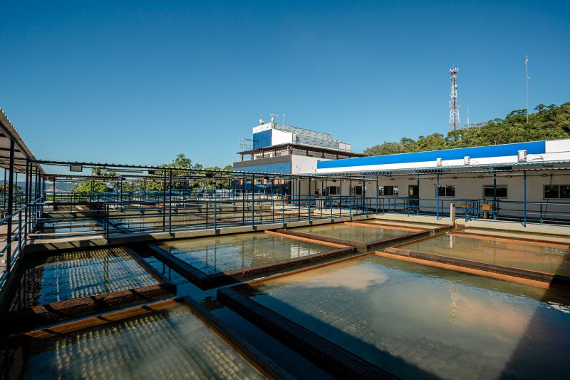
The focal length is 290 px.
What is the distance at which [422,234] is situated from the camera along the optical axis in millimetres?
11523

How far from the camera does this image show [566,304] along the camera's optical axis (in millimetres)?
5090

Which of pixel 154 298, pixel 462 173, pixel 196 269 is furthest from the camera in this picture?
pixel 462 173

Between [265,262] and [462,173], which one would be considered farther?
[462,173]

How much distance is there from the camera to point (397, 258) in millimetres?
8359

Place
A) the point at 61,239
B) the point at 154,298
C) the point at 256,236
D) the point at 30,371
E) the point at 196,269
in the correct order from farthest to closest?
the point at 256,236
the point at 61,239
the point at 196,269
the point at 154,298
the point at 30,371

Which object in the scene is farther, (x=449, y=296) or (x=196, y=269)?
(x=196, y=269)

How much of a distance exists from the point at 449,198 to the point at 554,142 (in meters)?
6.55

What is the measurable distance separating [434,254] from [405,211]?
12569 millimetres

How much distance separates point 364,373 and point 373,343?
3.04 feet

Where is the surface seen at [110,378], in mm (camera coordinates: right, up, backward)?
(-1774, -1907, -2984)

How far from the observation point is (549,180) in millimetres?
15750

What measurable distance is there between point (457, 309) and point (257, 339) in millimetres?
3302

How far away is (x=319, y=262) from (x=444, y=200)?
44.5 ft

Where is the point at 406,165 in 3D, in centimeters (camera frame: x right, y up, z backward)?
(764, 157, -1852)

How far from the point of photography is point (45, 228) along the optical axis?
12.4 meters

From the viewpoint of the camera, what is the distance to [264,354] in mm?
3303

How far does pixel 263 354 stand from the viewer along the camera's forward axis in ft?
10.6

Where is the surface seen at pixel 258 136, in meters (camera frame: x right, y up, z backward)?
(-5.28, 10.84, -59.72)

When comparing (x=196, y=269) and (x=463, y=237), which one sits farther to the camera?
(x=463, y=237)

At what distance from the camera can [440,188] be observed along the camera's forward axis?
19.9 m

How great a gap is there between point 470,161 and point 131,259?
664 inches

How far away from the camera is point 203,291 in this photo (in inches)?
221
